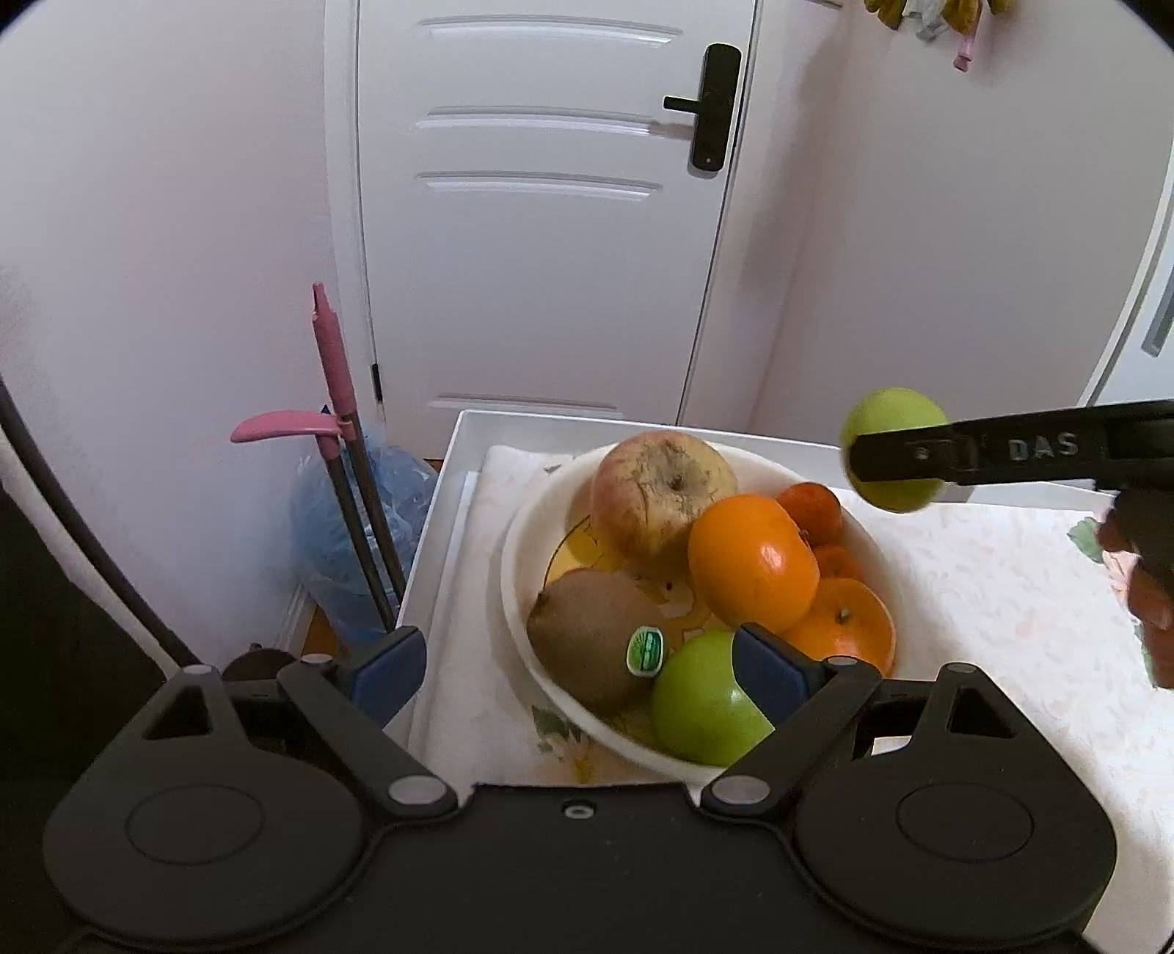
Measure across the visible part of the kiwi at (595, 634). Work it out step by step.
True span ~ 5.4 cm
Edges: (548, 585), (648, 688)
Apparent span = sqrt((648 - 548)**2 + (688 - 585)**2) = 144 px
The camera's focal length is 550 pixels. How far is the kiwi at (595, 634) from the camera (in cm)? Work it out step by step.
Depth = focal length * true span / apparent span = 550 * 5.4 / 144 = 20.6 cm
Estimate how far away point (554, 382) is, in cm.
131.0
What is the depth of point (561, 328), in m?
1.205
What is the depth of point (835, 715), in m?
0.076
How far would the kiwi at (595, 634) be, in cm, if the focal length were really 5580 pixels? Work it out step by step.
Depth = focal length * true span / apparent span = 5580 * 5.4 / 144 = 209.3 cm
